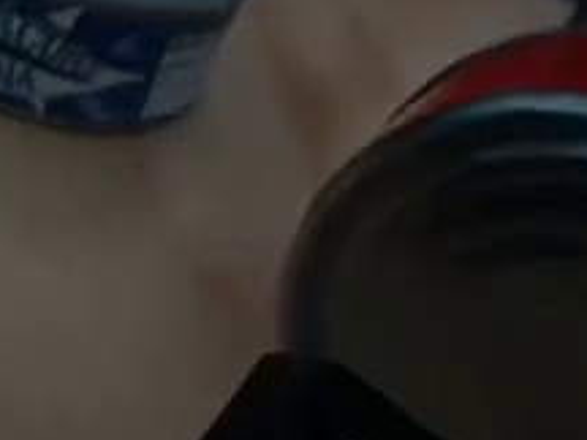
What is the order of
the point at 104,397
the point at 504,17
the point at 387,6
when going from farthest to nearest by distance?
1. the point at 504,17
2. the point at 387,6
3. the point at 104,397

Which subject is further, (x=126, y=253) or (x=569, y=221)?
(x=126, y=253)

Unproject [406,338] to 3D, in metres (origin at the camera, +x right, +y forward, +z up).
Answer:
(0.014, 0.115, -0.015)

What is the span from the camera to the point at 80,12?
173 millimetres

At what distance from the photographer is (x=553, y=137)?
10.4cm

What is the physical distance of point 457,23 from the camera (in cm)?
35.0

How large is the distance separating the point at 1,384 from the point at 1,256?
0.094 feet

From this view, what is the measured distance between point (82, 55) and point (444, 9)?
0.21 metres

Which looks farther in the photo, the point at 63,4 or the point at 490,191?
the point at 63,4

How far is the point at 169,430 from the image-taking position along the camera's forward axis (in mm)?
141

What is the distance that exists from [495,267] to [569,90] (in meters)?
0.02

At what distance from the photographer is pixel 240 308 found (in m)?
0.17

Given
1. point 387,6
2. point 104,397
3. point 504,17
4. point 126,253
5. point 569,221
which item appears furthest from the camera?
point 504,17

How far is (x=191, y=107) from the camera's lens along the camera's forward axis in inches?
8.68

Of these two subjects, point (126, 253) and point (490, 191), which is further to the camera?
point (126, 253)

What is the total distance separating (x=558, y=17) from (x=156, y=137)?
0.27m

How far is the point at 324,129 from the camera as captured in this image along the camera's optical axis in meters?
0.24

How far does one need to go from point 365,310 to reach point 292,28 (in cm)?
18.2

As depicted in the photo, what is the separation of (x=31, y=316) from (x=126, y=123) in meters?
0.06

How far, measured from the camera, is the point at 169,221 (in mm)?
182

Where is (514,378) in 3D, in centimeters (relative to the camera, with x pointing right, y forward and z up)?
(2.8, 11.3, -2.0)

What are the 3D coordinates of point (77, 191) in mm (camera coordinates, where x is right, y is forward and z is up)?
(-44, 177, 6)

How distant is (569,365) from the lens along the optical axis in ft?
0.37
